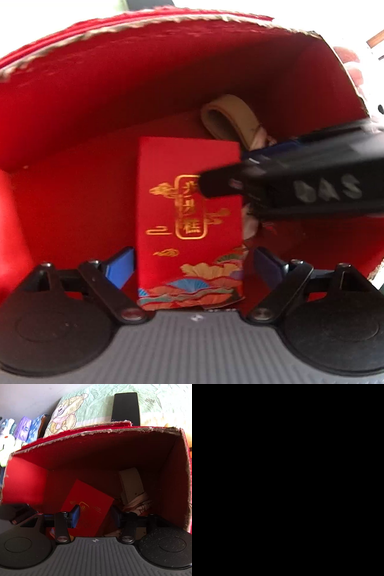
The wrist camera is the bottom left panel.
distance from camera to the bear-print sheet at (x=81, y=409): 0.32 meters.
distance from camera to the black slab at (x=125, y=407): 0.24 meters.
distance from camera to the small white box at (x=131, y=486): 0.17 meters.
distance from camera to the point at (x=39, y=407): 0.48 meters.
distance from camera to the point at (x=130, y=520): 0.08 meters.
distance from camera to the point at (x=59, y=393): 0.39 meters.
